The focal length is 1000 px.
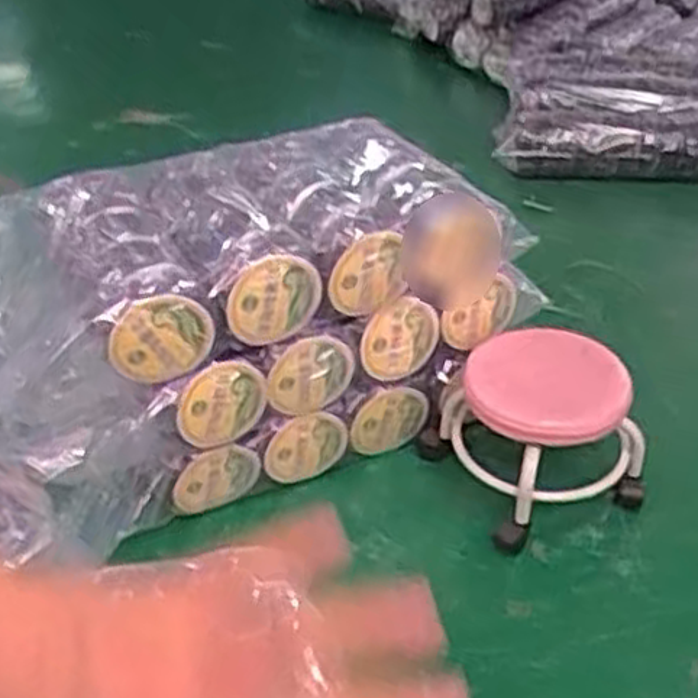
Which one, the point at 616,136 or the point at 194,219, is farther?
the point at 616,136

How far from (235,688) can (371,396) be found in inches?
54.80

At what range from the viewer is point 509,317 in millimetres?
1735

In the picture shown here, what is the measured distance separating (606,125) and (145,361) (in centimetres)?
153.1

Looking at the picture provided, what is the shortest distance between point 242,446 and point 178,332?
0.281 metres

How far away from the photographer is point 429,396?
5.892 ft

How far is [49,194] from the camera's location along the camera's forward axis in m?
1.619

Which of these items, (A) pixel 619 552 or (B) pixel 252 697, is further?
(A) pixel 619 552

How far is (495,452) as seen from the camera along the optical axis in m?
1.693

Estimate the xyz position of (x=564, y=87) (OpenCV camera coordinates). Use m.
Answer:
(0.575, -0.699, 2.672)

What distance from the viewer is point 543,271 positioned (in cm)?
220.0

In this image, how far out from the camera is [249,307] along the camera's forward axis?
57.96 inches

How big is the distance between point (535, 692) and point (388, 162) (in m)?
0.832

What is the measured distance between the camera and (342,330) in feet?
5.235

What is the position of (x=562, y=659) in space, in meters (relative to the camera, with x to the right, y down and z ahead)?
(0.313, 0.455, 1.497)

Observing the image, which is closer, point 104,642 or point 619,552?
point 104,642

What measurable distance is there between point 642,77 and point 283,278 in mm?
1714

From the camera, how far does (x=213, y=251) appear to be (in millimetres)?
1471

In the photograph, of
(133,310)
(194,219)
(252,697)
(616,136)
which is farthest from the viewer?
(616,136)

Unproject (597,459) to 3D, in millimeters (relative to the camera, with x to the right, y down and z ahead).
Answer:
(416, 185, 1700)

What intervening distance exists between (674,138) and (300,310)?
1.377 metres

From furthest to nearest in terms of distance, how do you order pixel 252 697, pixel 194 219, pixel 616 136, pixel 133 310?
pixel 616 136 → pixel 194 219 → pixel 133 310 → pixel 252 697

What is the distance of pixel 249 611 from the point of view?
33.4cm
